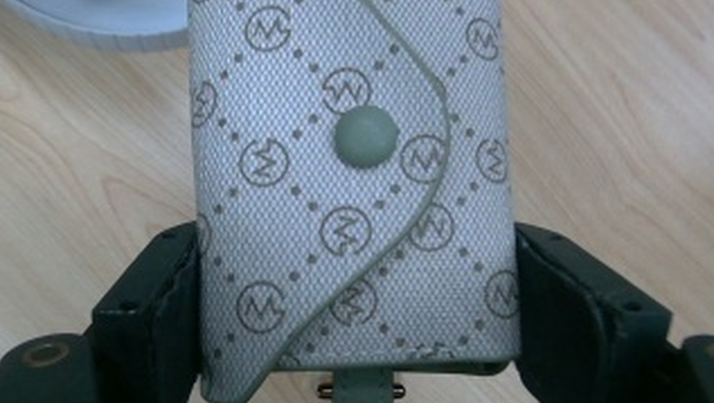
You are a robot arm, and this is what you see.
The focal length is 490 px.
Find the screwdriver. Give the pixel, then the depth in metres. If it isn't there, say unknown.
unknown
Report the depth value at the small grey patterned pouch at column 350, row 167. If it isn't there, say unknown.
It's roughly 0.084 m from the lens.
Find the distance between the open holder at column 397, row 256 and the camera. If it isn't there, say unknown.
unknown
